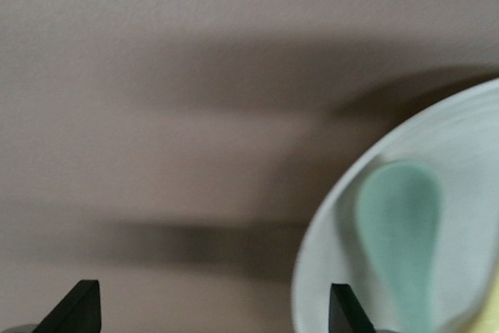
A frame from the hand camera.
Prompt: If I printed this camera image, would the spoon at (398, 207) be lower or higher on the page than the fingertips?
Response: Higher.

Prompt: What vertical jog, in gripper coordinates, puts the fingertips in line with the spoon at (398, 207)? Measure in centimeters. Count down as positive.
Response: -3.9

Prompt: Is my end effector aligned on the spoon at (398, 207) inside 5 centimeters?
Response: Nope.

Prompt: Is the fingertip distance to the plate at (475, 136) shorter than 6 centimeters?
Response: Nope.

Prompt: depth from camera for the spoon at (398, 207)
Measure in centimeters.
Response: 17.6

